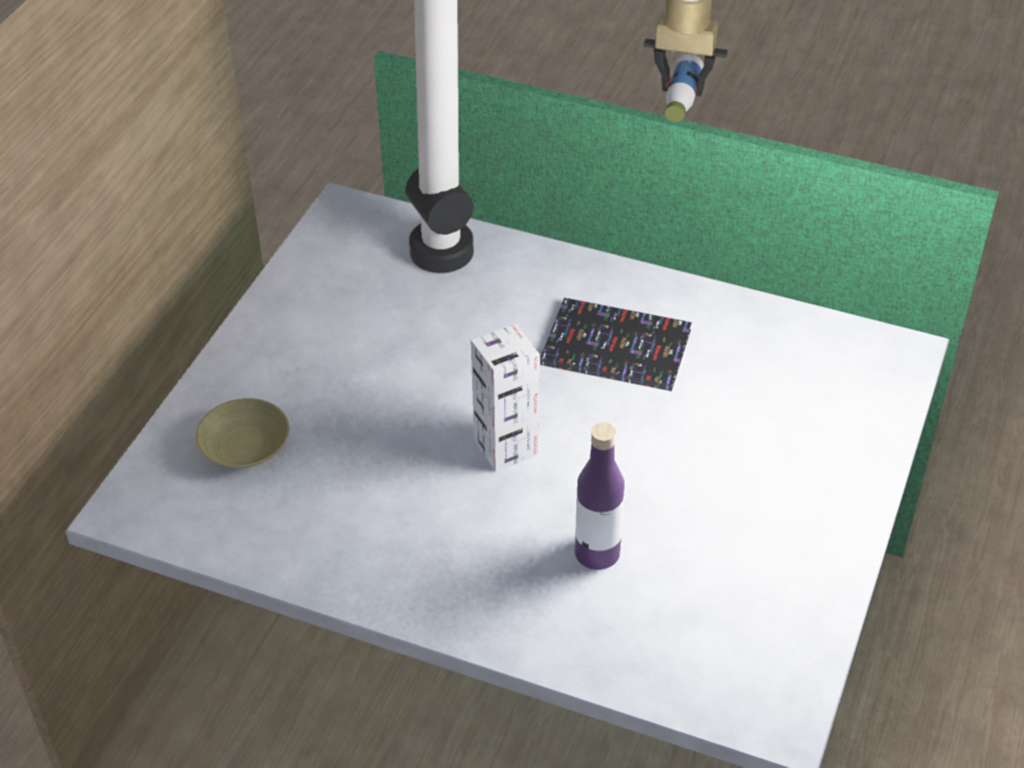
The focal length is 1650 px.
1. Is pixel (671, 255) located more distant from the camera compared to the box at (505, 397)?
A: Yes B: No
A
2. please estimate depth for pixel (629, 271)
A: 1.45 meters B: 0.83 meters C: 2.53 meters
C
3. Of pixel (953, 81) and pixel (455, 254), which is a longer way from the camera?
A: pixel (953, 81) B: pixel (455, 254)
A
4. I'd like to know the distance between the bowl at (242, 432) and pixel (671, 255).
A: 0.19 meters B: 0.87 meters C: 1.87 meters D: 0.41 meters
B
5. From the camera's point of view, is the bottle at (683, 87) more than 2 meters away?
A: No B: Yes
B
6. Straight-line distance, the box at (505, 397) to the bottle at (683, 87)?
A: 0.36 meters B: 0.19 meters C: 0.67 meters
C
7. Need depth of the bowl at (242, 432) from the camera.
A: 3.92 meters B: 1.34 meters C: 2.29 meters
C
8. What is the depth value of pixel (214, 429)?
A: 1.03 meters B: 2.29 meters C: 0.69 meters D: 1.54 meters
B
